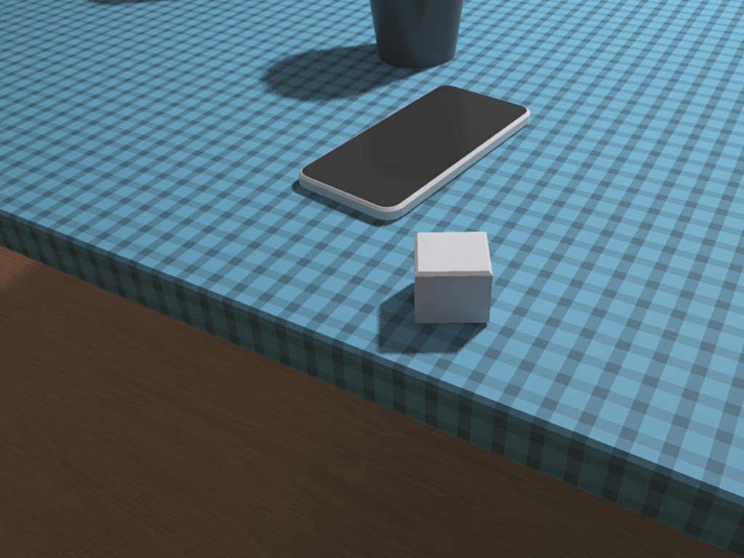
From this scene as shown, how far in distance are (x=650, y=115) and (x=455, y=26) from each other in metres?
0.153

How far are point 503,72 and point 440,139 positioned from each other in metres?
0.125

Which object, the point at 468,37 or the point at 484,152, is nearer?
the point at 484,152

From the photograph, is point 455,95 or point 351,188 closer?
point 351,188

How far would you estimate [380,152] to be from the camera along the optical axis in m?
0.432

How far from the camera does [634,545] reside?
3.223 feet

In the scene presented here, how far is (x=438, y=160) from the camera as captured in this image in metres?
0.422

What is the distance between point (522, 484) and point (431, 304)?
0.817 m

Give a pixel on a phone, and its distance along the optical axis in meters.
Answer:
(413, 151), 0.432 meters

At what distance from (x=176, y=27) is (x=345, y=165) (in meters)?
0.298

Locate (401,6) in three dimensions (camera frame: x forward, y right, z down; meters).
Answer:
(0.514, 0.020, -0.186)

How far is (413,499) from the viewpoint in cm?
105.1

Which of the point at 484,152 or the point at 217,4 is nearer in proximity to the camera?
the point at 484,152

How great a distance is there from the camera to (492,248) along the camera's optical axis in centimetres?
36.9

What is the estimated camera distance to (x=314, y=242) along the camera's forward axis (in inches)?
14.92

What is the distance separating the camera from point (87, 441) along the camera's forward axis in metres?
1.157

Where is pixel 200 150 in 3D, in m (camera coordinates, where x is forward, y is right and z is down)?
(0.461, -0.105, -0.079)

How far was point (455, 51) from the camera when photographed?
0.566 meters
